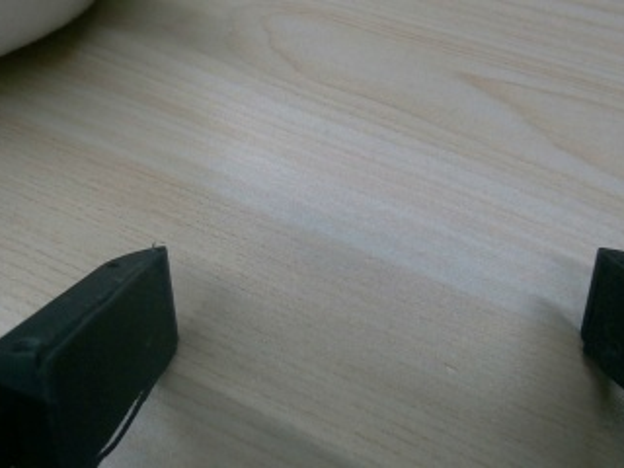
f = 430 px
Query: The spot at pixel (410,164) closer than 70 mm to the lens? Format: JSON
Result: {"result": false}
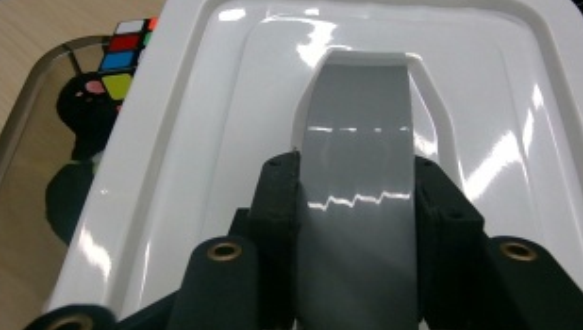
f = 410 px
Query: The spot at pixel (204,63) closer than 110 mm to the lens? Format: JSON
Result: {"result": false}
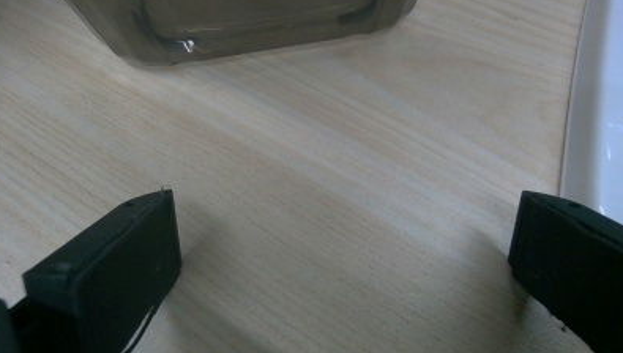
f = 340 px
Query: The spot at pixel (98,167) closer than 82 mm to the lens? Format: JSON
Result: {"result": false}
